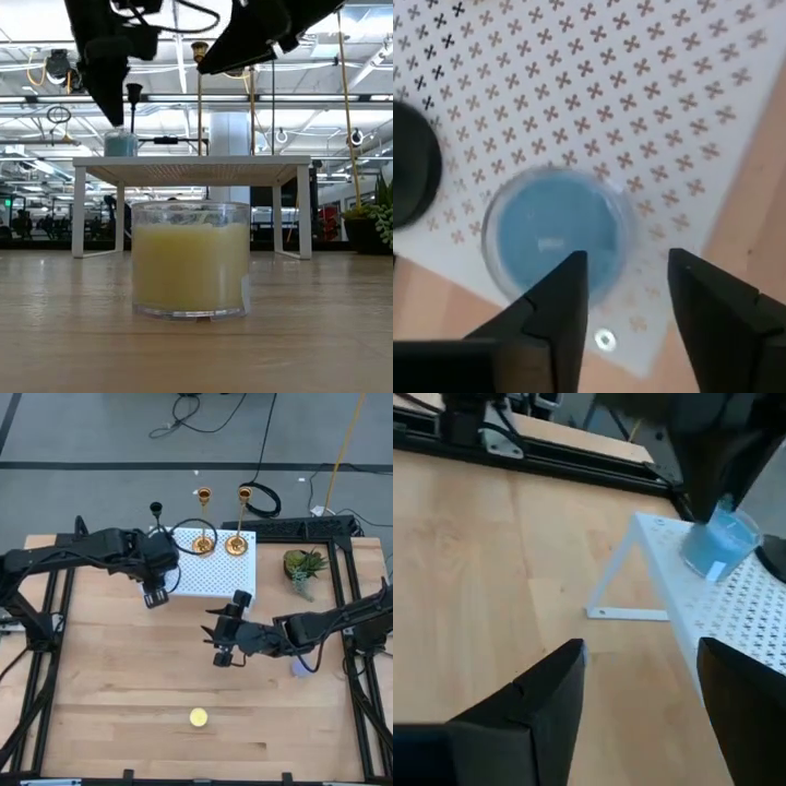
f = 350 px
The lateral move that lines the hand up with the rack seen at (758,616) is 10.9 centimetres right.
Only counting the approach direction, the rack seen at (758,616) is forward of the fingertip plane by 15.9 centimetres.
